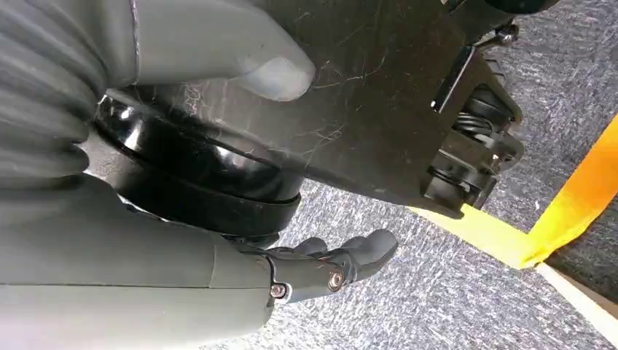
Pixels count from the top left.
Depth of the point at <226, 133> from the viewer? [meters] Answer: 0.090 m
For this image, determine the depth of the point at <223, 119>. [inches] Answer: 3.4 in
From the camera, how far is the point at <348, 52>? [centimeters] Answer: 9.7 cm
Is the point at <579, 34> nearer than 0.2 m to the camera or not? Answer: no
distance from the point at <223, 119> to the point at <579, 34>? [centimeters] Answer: 51.8 cm
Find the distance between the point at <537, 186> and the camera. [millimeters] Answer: 423 mm
